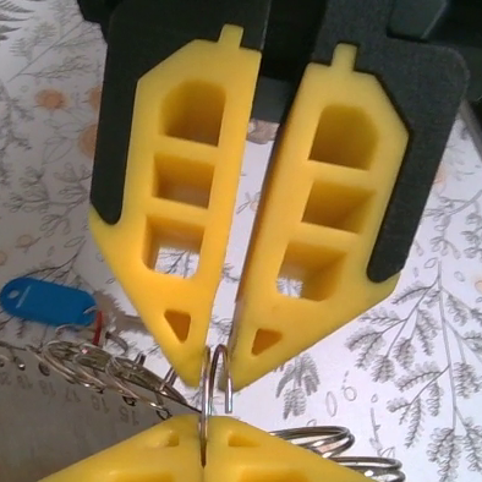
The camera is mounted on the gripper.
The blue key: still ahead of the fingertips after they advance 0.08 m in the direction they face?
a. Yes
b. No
a
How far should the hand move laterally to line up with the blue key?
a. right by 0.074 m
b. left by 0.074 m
b
